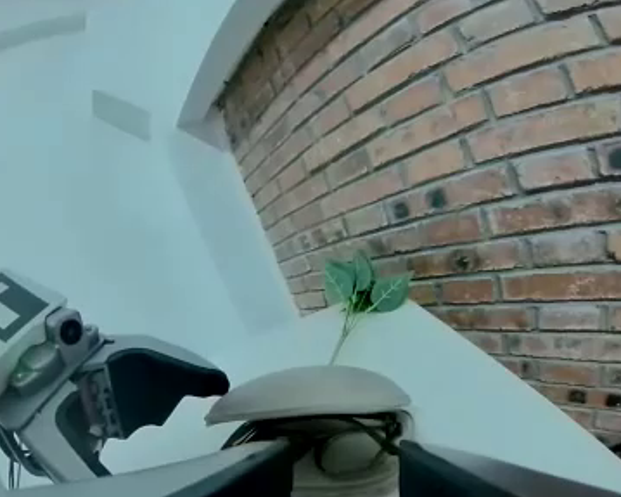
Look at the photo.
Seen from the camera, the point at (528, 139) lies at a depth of 304 millimetres.
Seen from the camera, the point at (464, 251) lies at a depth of 424 millimetres.
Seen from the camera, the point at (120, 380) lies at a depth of 164 millimetres.
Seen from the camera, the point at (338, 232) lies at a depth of 645 millimetres.
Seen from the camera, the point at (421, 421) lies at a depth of 166 millimetres.
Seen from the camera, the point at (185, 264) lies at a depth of 791 millimetres.
